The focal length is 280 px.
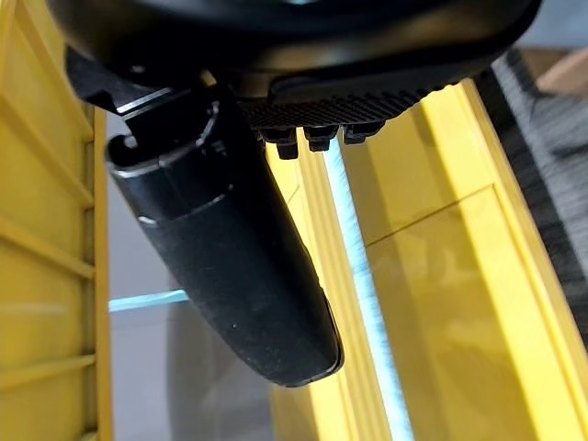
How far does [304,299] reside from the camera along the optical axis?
75 millimetres

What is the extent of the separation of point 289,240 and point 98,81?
0.048m

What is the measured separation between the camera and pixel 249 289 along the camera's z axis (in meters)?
0.066

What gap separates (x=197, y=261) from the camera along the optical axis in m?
0.060

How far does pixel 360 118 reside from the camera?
2.89 inches

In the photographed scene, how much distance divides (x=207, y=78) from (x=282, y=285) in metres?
0.047

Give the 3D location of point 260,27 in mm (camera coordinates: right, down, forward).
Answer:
(-5, -30, 42)

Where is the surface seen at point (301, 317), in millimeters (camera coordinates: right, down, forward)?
(2, 24, 75)

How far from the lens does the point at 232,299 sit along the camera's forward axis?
0.067 metres

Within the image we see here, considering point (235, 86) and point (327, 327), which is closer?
point (235, 86)

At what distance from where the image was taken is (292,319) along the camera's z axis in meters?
0.074

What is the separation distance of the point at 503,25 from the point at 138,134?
65 millimetres

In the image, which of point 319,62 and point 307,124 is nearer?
point 319,62

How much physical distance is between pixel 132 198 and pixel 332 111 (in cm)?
4.8

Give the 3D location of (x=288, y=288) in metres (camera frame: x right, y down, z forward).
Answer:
(-0.001, 0.015, 0.070)

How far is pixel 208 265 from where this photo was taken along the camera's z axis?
0.200 feet

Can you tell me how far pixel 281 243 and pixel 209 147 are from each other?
0.027 meters

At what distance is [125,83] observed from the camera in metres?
0.047

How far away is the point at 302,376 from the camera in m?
0.086

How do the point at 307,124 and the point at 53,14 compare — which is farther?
the point at 307,124
